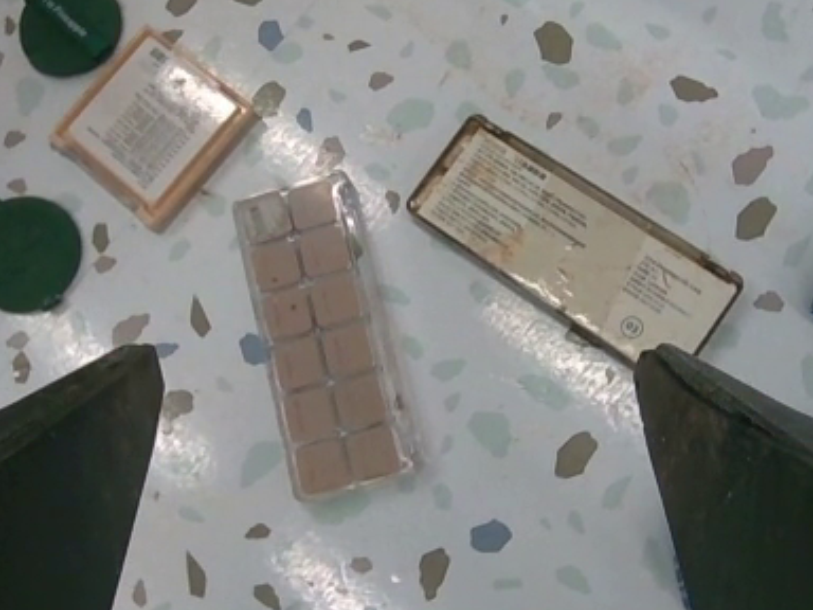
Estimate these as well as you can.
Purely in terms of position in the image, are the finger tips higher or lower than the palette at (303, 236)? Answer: Lower.
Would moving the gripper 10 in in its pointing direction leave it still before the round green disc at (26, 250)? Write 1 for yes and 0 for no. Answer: 0
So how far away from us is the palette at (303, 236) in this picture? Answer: Roughly 13.8 in.
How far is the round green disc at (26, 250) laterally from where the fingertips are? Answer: Left by 6.6 in.
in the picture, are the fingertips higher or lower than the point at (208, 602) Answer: Higher.
